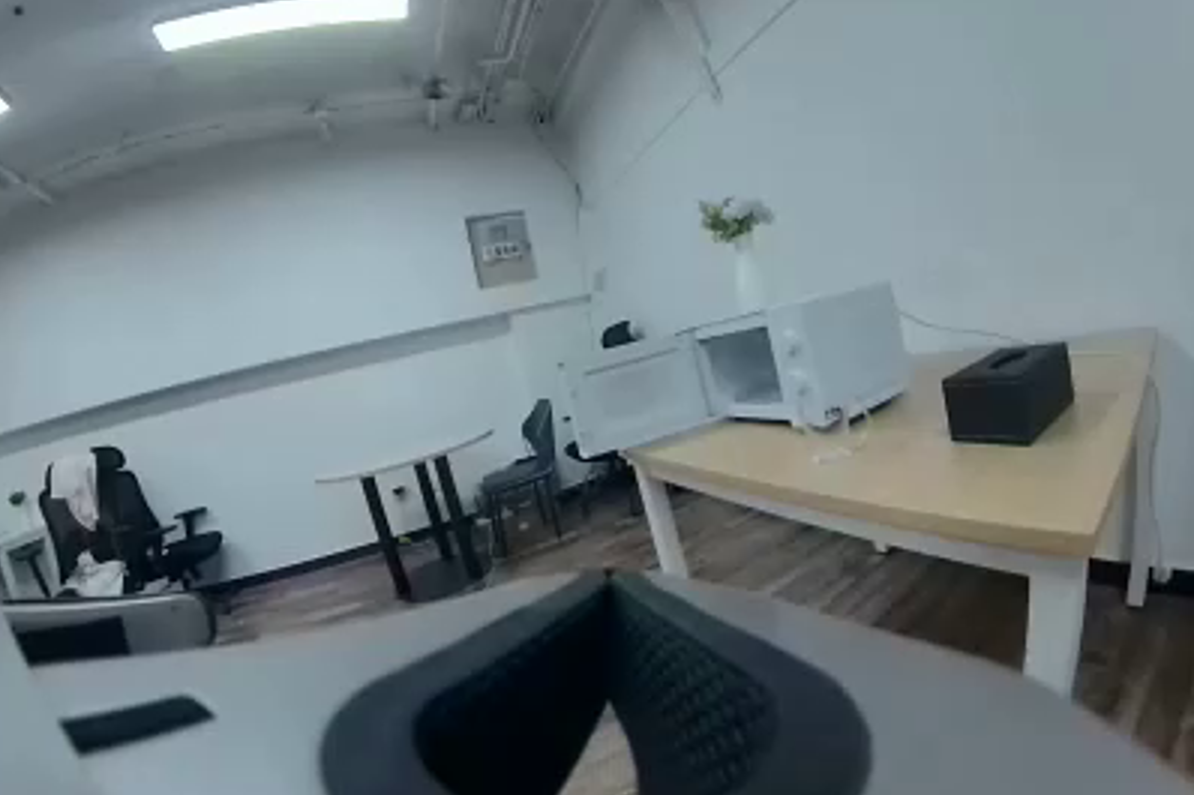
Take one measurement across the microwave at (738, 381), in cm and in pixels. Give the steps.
True size ≈ 76.8 cm
Endpoints: (575, 423), (901, 341)
Size in the image = sqrt((901 - 575)^2 + (423 - 341)^2) = 336 px
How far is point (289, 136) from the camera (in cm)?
276.3
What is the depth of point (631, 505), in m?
2.830
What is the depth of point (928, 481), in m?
0.488
